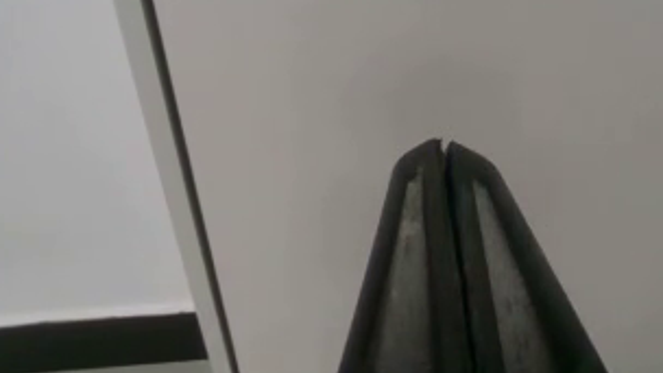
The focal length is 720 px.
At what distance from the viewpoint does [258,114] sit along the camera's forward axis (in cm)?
21.9

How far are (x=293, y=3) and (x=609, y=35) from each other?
9.5cm

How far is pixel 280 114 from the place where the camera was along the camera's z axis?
0.721 ft

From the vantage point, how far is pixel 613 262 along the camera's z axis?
0.28 m

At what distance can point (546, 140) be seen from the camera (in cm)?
23.3

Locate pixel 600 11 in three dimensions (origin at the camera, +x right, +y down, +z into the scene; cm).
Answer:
(7.9, -5.1, 20.5)

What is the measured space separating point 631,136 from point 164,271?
0.49 meters

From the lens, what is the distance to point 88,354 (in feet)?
2.31

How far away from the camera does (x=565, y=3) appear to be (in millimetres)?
203

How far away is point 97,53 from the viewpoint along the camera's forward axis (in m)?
0.52

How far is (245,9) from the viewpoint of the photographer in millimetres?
198

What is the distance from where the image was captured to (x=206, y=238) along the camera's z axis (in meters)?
0.25

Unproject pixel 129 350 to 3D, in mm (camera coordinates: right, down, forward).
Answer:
(-193, 158, 704)

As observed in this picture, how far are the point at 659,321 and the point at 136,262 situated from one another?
1.527ft

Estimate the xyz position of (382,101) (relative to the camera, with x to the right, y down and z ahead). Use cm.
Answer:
(1.6, -2.6, 21.9)

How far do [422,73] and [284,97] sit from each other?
4.2 cm

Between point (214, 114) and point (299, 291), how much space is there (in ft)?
0.27
